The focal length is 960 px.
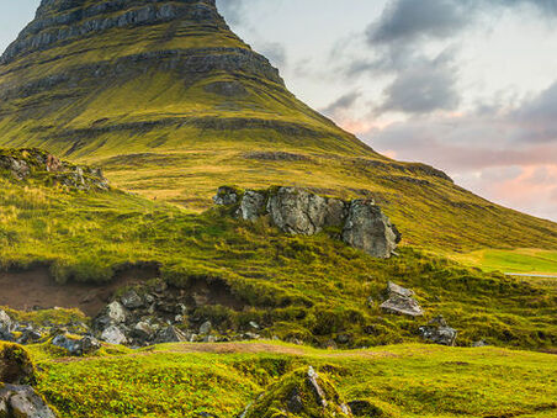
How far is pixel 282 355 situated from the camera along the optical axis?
29.3 meters

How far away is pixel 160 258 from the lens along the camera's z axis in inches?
2175

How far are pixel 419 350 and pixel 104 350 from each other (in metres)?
10.4

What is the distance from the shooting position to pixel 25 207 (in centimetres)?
6824

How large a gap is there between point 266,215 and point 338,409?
42.3 metres

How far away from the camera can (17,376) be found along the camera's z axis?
75.1ft

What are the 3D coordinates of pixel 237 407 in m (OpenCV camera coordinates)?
(-1.11, 4.59, 23.80)

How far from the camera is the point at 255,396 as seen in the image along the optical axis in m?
22.8

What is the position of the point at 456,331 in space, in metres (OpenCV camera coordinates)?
(7.18, 5.43, 50.09)

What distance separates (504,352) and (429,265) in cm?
2384

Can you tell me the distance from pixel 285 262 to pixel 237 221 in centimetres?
586

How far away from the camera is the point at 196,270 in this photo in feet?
174

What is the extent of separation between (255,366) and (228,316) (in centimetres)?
2147

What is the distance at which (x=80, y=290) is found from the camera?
53.6m

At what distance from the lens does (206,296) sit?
52.3 m

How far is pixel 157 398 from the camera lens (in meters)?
23.4

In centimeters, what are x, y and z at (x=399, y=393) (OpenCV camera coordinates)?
(254, 445, 2644)
